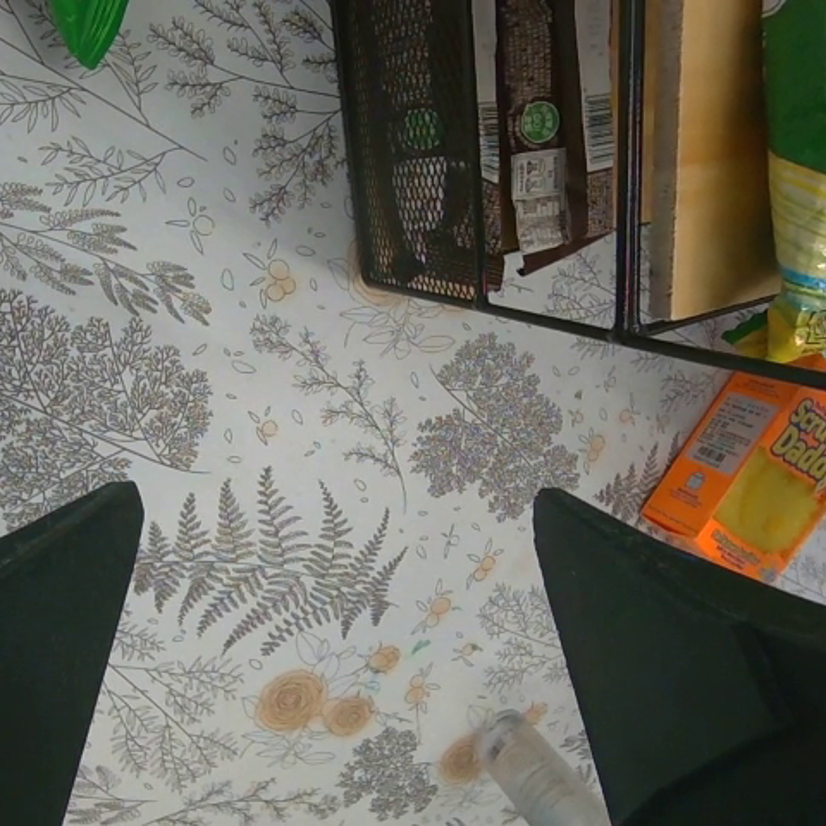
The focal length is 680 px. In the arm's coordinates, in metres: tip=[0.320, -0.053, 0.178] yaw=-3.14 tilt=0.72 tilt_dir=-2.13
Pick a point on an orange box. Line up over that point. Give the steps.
Orange box: at (747, 474)
Where the gripper would land: (181, 363)
Gap right in the picture ≈ 0.319 m
Gap up in the picture ≈ -0.084 m
Picture right, in the arm's axes = (cos(yaw), sin(yaw)) = (cos(-3.14), sin(-3.14)) = (-1.000, -0.002)
Picture up, in the arm's axes = (-sin(yaw), cos(yaw)) = (0.002, -1.000)
Move = gap right * picture right + gap up * picture up = 0.319 * (-1.000, -0.002) + (-0.084) * (0.002, -1.000) = (-0.319, 0.083) m
Goal = tip + move = (0.320, -0.053) + (-0.319, 0.083) = (0.001, 0.030) m
Distance to move = sqrt((-0.319)^2 + 0.083^2) = 0.330 m
Already lined up (within 0.02 m)? 0.330 >= 0.02, so no
